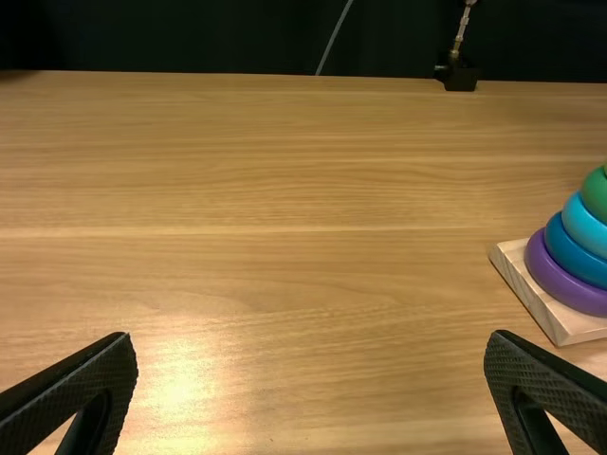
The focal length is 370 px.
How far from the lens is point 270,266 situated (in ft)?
0.92

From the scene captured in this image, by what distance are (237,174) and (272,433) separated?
24.2 cm

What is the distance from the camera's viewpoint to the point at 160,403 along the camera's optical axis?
0.20 metres

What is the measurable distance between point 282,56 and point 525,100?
0.37 metres

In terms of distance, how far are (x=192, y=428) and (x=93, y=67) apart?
55.8cm

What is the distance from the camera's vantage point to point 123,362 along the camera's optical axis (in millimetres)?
76

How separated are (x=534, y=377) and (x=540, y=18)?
0.67m

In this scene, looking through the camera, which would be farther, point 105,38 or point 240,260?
point 105,38

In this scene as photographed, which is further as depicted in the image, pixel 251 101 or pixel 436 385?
pixel 251 101

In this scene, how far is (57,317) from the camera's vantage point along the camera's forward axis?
24.0cm

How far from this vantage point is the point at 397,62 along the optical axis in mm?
579

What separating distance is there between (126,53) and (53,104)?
0.449 ft

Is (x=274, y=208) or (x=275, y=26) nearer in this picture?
(x=274, y=208)

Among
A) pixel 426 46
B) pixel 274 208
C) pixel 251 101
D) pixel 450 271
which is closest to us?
pixel 450 271

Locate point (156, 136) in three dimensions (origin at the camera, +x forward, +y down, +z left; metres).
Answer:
(0.417, -0.100, 0.170)

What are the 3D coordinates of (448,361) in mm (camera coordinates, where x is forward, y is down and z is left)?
(230, 85, -88)

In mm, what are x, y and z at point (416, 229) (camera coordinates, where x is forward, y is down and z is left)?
(321, 4, -95)

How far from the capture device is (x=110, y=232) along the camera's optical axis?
300 millimetres

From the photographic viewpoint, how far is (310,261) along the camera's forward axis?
0.29 metres

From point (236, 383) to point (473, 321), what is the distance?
162mm

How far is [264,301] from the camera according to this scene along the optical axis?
258 mm

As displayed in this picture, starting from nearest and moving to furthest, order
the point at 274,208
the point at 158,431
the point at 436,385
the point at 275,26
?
the point at 158,431 → the point at 436,385 → the point at 274,208 → the point at 275,26

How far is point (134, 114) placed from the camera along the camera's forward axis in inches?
17.95
